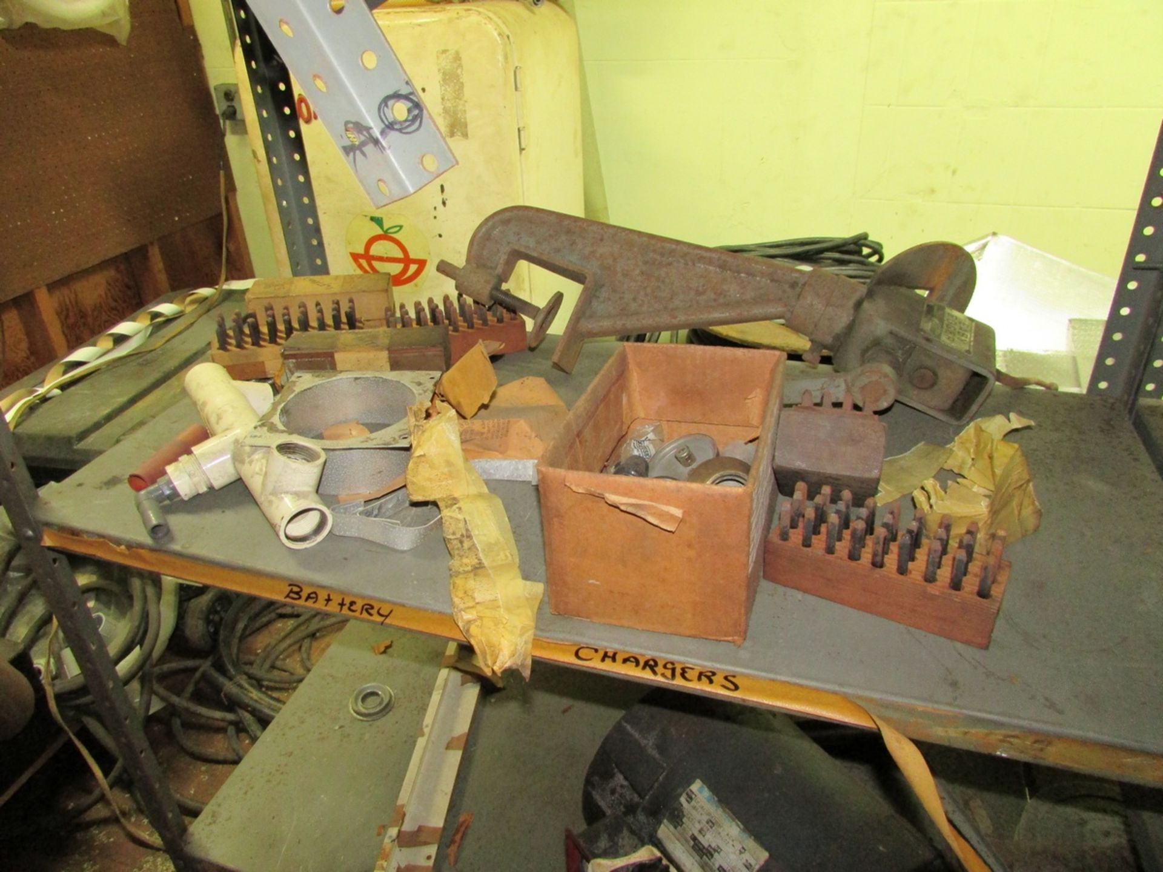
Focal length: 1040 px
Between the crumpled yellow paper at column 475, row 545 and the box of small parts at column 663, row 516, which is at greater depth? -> The crumpled yellow paper
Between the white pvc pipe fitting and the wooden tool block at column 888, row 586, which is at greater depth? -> The white pvc pipe fitting
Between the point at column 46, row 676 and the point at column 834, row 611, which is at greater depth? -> The point at column 46, row 676
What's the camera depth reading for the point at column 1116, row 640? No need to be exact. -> 697 mm
